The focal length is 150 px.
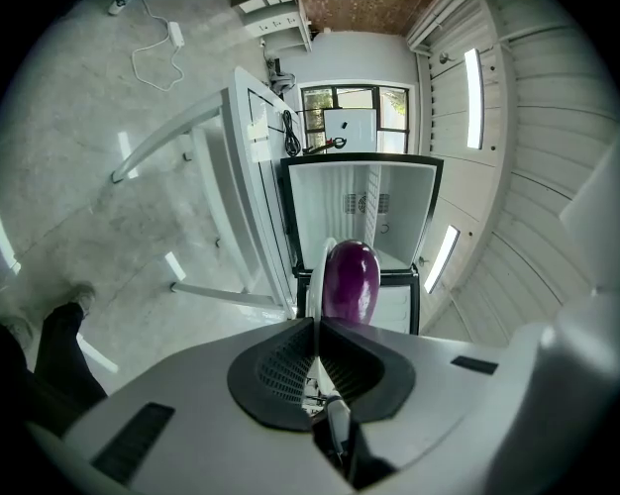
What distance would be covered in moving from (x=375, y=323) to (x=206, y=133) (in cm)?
84.6

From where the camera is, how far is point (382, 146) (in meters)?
2.569

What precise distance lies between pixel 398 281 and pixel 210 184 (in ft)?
2.355

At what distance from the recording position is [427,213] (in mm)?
393

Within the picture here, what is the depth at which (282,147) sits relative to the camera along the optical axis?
17.53 inches

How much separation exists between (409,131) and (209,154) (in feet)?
12.157

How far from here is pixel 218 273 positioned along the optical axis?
1.134 m

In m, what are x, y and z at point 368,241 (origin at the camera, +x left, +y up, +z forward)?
(-0.240, 0.026, 0.584)

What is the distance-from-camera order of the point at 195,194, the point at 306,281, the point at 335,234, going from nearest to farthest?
the point at 306,281 < the point at 335,234 < the point at 195,194

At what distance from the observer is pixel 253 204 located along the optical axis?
326 mm

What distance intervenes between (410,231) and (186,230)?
49.02 inches

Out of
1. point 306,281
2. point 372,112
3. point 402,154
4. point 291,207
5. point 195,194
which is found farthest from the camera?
point 372,112

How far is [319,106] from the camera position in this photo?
232.5cm

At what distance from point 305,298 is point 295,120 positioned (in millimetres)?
753

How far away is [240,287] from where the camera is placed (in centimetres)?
141.0

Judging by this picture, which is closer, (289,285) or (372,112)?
(289,285)

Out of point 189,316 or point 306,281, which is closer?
point 306,281

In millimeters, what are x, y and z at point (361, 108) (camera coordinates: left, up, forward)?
(-814, 2246, 1803)

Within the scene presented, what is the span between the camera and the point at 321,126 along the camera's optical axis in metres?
2.429

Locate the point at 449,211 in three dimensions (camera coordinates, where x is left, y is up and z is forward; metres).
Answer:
(-2.330, 0.597, 1.921)

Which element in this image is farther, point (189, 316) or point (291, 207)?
point (189, 316)

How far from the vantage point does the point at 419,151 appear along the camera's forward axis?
88.91 inches

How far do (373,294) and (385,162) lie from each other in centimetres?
37.9
